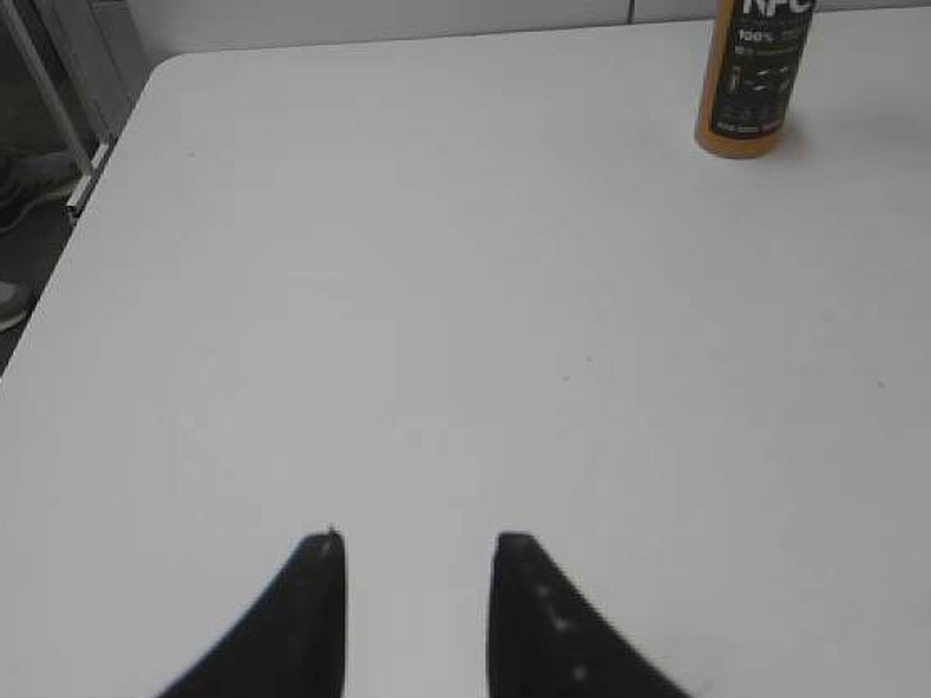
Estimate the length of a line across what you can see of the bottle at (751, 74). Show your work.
Actual size ≈ 4.9 cm
Edges: (707, 67), (792, 82)
Size in pixels = √((792 - 707)² + (82 - 67)²) = 86 px
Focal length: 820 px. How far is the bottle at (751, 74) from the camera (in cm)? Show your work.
Depth = focal length · actual size / size in pixels = 820 · 4.9 / 86 = 46.7 cm
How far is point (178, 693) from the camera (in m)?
0.08
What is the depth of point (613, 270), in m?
0.46
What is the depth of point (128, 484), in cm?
39.7
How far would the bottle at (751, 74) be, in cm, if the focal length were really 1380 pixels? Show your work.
Depth = focal length · actual size / size in pixels = 1380 · 4.9 / 86 = 78.6 cm
